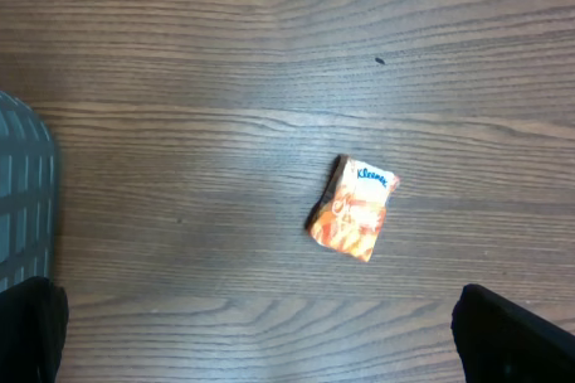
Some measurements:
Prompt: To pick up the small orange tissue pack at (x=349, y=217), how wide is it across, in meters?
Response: It's about 0.049 m across.

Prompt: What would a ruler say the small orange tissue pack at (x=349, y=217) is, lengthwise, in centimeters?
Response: Best guess, 7.2 cm.

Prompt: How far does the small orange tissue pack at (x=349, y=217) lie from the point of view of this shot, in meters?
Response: 0.324 m from the camera.

